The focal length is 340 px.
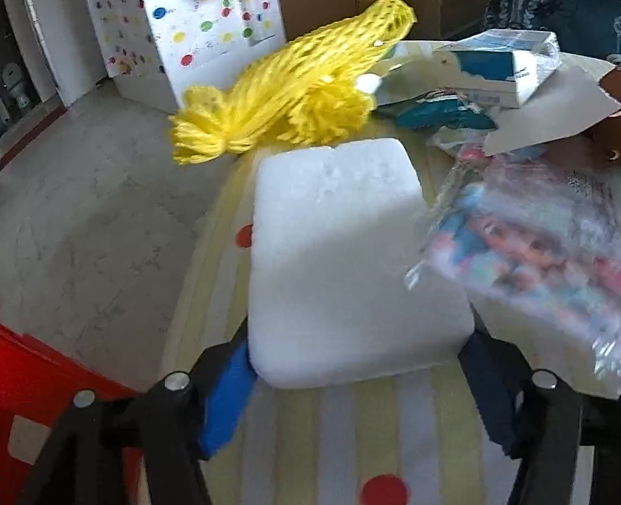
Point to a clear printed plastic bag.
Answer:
(571, 256)

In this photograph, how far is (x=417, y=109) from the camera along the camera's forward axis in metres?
0.162

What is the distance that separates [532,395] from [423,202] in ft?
0.239

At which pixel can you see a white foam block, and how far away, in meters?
(350, 261), 0.104 meters

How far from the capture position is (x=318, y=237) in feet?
0.362

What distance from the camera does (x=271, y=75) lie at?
170mm

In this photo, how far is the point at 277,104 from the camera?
0.582ft

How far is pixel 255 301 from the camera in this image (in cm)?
10.2

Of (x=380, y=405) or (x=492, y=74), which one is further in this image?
(x=492, y=74)

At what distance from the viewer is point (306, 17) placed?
1216 mm

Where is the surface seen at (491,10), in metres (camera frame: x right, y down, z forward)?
(0.289, -0.408, 0.404)

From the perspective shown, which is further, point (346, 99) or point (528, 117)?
point (346, 99)

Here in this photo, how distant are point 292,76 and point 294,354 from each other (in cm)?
14.7

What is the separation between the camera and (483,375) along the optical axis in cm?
7.8

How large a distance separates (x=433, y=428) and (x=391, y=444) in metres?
0.016

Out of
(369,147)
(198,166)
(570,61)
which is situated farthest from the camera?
(198,166)

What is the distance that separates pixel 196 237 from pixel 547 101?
793 mm

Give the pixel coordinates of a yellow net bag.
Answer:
(283,101)

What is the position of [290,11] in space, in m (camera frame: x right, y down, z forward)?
(-0.130, -1.057, 1.242)

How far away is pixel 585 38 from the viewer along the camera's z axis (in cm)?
31.5
